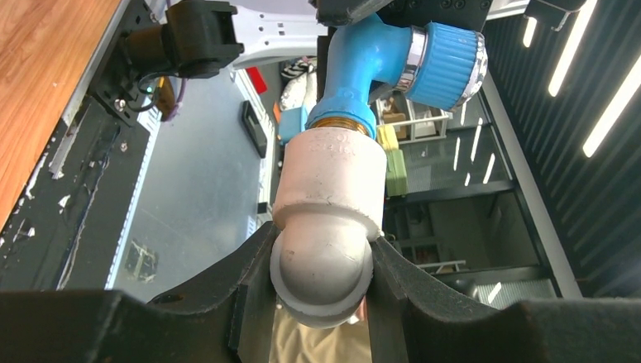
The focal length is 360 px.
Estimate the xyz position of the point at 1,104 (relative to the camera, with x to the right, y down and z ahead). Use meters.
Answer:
(-0.274, -0.066, 0.303)

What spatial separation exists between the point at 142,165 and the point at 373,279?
0.450 metres

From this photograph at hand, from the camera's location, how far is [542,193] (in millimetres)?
4011

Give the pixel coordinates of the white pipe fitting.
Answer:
[330, 203]

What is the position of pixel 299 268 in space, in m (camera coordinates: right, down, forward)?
(-0.006, 0.025, 0.102)

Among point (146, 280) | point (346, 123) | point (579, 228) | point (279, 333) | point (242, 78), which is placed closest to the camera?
point (346, 123)

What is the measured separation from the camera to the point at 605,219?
10.004 ft

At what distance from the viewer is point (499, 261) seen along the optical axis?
4.107 m

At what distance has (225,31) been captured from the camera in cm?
43.2

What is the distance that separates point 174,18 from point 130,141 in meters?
0.161

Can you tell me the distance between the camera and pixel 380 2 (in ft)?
0.460

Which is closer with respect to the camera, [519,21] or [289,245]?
[289,245]

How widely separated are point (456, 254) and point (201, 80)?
411.9cm

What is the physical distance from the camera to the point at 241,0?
73.1cm

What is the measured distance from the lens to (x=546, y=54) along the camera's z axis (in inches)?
137.91

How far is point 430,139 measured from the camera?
447.5 cm

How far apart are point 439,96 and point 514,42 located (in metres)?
4.705

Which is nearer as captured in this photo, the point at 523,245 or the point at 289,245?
the point at 289,245
